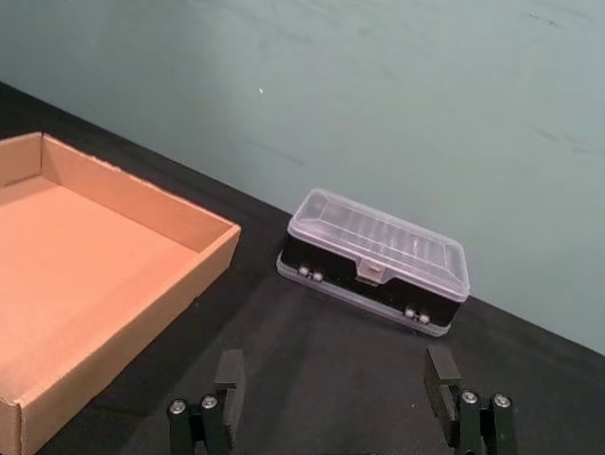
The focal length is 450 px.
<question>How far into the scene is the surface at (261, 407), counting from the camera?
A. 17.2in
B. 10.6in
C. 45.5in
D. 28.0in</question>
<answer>B</answer>
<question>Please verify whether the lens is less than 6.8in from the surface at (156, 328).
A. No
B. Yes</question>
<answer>A</answer>
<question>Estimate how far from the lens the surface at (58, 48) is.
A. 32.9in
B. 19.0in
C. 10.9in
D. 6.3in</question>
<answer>A</answer>
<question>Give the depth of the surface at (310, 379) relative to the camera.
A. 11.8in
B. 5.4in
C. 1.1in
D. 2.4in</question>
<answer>A</answer>
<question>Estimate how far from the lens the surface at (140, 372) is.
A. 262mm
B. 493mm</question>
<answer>A</answer>
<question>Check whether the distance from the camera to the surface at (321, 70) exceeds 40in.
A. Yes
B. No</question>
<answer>B</answer>
